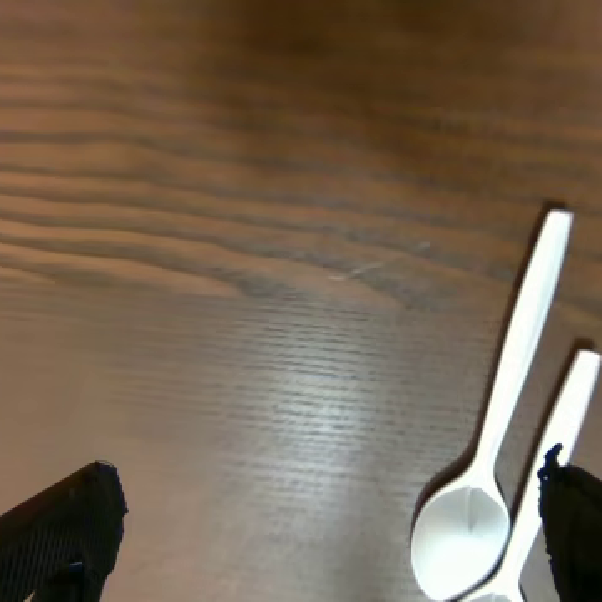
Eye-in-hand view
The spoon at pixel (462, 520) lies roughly 15 centimeters from the fingertips.
